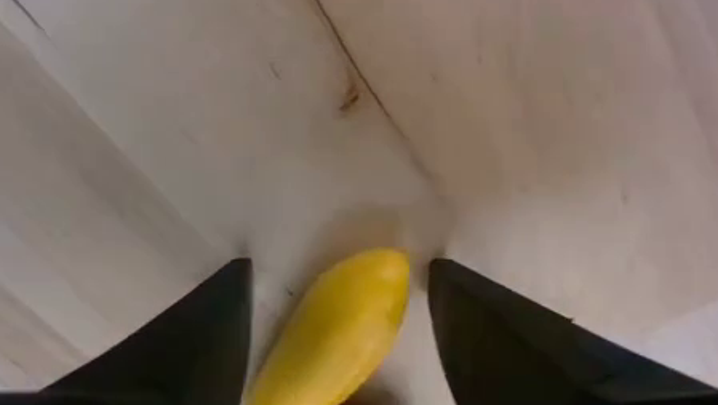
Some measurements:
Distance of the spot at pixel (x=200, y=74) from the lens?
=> ~9.1 centimeters
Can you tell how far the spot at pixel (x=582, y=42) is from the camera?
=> ~9.2 centimeters
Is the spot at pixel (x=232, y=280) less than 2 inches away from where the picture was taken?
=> No
